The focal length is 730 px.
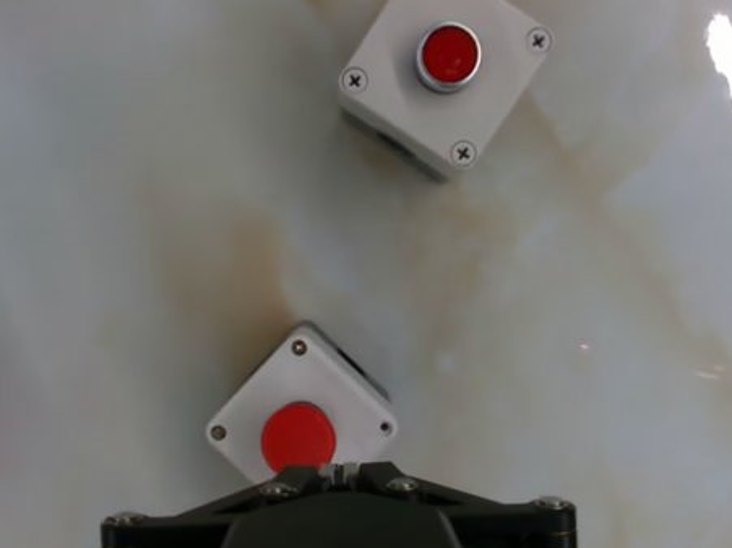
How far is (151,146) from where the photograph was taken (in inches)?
16.54

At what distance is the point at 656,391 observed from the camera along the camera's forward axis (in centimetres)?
43.6

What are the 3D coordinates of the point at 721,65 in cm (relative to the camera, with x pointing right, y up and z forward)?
(20.2, 11.8, 42.7)

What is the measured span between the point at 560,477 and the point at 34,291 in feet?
1.07

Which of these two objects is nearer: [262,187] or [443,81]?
[443,81]

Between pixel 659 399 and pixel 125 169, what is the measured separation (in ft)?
1.11

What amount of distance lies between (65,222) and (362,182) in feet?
0.57

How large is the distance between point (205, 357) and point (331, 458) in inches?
4.92

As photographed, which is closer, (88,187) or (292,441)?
(292,441)

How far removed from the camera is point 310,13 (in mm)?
420

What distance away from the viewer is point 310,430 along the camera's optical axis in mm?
333

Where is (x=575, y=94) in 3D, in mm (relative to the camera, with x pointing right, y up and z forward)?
(119, 102, 426)

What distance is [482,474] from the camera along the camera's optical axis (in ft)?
1.43

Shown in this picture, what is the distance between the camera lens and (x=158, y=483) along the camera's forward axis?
1.408ft

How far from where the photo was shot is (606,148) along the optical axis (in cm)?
42.8

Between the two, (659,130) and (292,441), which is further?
(659,130)

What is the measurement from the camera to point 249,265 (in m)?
0.42

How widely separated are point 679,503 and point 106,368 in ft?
1.14

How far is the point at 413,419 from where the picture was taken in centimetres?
43.3

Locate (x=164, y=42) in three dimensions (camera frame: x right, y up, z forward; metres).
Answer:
(-0.114, 0.131, 0.418)

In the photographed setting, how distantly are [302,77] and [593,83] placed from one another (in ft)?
0.54
